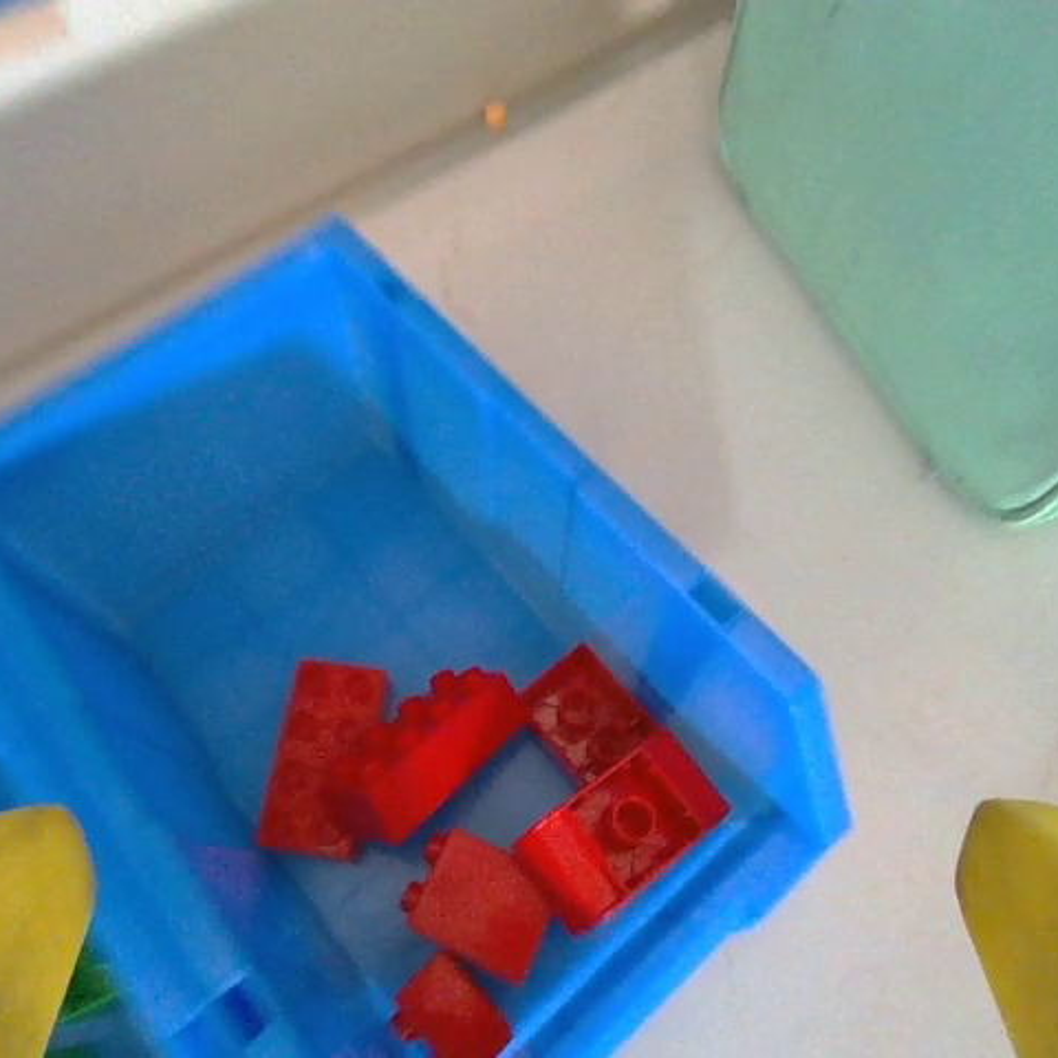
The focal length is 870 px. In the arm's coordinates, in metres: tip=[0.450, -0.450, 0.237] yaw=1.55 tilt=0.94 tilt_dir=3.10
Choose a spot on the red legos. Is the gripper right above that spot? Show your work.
Red legos: at (481, 902)
Where the gripper would land: (515, 940)
Gap right in the picture ≈ -0.010 m
Gap up in the picture ≈ 0.010 m
Picture right, in the arm's axes = (cos(yaw), sin(yaw)) = (cos(1.55), sin(1.55)) = (0.021, 1.000)
Picture up, in the arm's axes = (-sin(yaw), cos(yaw)) = (-1.000, 0.021)
Move = gap right × picture right + gap up × picture up = -0.010 × (0.021, 1.000) + 0.010 × (-1.000, 0.021) = (-0.010, -0.010) m
Target = tip + move = (0.450, -0.450) + (-0.010, -0.010) = (0.440, -0.460) m
Distance to move = √((-0.010)² + (-0.010)²) = 0.014 m
Lined up (within 0.02 m)? 0.014 < 0.02, so yes
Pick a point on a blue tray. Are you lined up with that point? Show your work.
Blue tray: at (463, 417)
Where the gripper would land: (515, 940)
Gap right in the picture ≈ -0.014 m
Gap up in the picture ≈ 0.146 m
Picture right, in the arm's axes = (cos(yaw), sin(yaw)) = (cos(1.55), sin(1.55)) = (0.021, 1.000)
Picture up, in the arm's axes = (-sin(yaw), cos(yaw)) = (-1.000, 0.021)
Move = gap right × picture right + gap up × picture up = -0.014 × (0.021, 1.000) + 0.146 × (-1.000, 0.021) = (-0.146, -0.011) m
Target = tip + move = (0.450, -0.450) + (-0.146, -0.011) = (0.304, -0.461) m
Distance to move = √((-0.146)² + (-0.011)²) = 0.146 m
Lined up (within 0.02 m)? 0.146 ≥ 0.02, so no
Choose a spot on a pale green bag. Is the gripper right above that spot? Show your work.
Pale green bag: at (992, 223)
Where the gripper would land: (515, 940)
Gap right in the picture ≈ 0.162 m
Gap up in the picture ≈ 0.209 m
Picture right, in the arm's axes = (cos(yaw), sin(yaw)) = (cos(1.55), sin(1.55)) = (0.021, 1.000)
Picture up, in the arm's axes = (-sin(yaw), cos(yaw)) = (-1.000, 0.021)
Move = gap right × picture right + gap up × picture up = 0.162 × (0.021, 1.000) + 0.209 × (-1.000, 0.021) = (-0.206, 0.166) m
Target = tip + move = (0.450, -0.450) + (-0.206, 0.166) = (0.244, -0.284) m
Distance to move = √((-0.206)² + 0.166²) = 0.265 m
Lined up (within 0.02 m)? 0.265 ≥ 0.02, so no
